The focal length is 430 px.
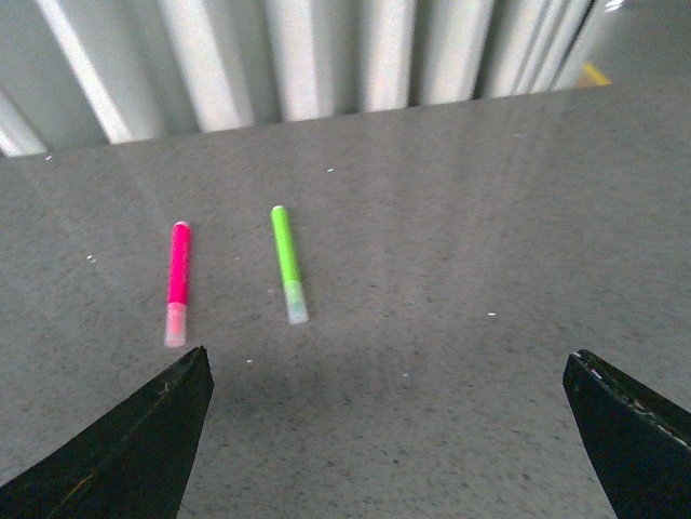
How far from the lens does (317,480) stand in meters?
0.292

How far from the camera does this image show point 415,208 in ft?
1.487

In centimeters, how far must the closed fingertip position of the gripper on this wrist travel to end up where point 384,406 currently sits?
23.8

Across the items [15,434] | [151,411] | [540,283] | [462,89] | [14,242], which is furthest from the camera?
[462,89]

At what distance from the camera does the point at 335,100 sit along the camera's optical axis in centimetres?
57.0

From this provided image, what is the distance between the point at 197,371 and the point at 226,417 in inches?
9.96

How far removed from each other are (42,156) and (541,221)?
0.595 metres

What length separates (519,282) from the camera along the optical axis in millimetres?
388

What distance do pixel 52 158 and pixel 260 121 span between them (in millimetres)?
263

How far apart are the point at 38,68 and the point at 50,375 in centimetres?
36.1

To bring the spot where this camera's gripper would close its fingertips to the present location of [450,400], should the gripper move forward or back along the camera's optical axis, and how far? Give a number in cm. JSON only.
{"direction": "forward", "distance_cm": 22.2}

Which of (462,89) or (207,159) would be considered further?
(462,89)

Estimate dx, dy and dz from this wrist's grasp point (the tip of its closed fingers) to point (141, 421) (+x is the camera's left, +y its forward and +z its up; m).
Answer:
(0.043, -0.027, -0.004)

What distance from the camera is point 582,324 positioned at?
1.176ft

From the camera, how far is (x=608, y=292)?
1.239 feet

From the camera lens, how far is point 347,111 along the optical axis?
0.597 meters

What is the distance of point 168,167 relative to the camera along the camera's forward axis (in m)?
0.512

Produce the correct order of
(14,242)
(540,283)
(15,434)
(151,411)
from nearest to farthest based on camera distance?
(151,411)
(15,434)
(540,283)
(14,242)

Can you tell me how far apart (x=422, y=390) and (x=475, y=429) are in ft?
0.151

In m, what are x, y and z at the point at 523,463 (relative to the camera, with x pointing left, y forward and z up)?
(-0.122, 0.293, -0.136)

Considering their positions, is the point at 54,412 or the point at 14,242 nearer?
the point at 54,412

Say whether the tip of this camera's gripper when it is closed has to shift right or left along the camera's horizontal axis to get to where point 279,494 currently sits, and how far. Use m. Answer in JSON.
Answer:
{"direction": "left", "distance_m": 0.053}

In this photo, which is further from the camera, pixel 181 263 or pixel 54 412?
pixel 181 263

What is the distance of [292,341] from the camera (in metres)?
0.358

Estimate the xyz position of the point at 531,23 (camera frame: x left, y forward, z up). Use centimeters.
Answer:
(-22.0, 50.6, 28.7)

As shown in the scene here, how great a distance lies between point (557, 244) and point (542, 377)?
0.479ft

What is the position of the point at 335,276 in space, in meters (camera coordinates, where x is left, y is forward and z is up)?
(0.010, 0.398, -0.011)
